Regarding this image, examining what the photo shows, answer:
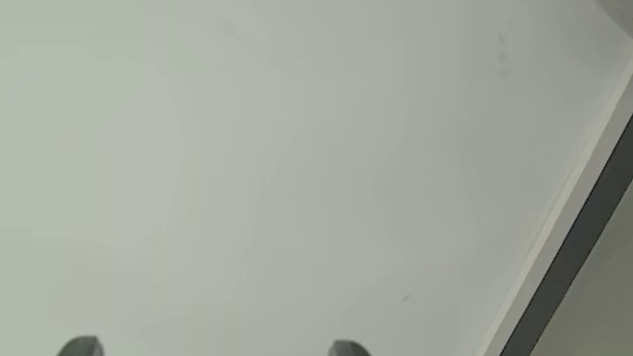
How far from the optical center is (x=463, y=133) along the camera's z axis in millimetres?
677

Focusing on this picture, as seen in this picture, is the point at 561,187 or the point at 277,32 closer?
the point at 277,32

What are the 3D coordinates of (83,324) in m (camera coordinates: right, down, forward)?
(-0.286, 0.175, 0.664)

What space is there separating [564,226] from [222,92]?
0.425 meters

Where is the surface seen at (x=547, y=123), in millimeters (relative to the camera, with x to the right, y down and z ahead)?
(245, -52, 693)

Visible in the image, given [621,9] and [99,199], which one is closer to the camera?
[621,9]

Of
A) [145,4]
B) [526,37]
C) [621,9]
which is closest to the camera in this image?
[621,9]

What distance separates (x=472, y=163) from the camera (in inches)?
27.18

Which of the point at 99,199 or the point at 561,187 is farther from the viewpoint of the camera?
the point at 561,187

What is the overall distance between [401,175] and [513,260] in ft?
0.625

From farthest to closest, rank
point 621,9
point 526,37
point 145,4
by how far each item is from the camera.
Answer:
point 526,37
point 145,4
point 621,9

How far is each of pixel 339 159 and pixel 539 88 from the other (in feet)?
0.708

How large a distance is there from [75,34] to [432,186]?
40.8cm

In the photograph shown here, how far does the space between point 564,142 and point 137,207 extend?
1.556 ft

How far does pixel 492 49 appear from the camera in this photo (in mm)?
654

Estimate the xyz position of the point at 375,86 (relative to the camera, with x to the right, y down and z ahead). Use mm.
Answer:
(56, -89, 643)

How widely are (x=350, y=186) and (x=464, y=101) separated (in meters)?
0.142

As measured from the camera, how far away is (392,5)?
0.621 metres

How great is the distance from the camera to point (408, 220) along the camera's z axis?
2.297 ft

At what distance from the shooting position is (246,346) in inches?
28.24

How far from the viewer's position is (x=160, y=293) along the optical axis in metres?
0.672

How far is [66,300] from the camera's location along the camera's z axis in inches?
25.70

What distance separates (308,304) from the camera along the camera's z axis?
28.07 inches
